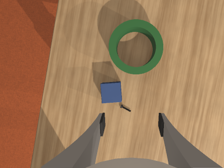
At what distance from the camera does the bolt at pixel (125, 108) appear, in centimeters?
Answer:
Approximately 41.9 cm
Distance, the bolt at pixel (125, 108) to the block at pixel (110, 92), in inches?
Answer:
Approximately 2.3 in
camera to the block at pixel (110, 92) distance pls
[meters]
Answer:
Approximately 0.385 m
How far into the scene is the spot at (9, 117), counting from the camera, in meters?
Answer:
Approximately 1.441 m
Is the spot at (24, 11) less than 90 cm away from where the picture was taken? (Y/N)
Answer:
N
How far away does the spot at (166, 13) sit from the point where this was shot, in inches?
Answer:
Approximately 15.9 in
